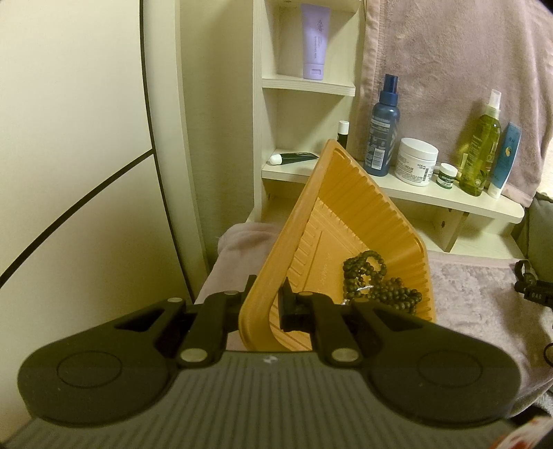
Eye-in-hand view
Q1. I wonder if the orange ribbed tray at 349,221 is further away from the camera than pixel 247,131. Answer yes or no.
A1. No.

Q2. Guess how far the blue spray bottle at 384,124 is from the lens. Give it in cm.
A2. 32.3 cm.

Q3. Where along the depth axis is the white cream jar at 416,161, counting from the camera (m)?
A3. 0.334 m.

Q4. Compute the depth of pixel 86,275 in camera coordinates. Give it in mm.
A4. 310 mm.

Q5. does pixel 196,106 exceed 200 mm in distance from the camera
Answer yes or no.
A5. Yes.

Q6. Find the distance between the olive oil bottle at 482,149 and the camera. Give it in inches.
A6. 11.9 in.

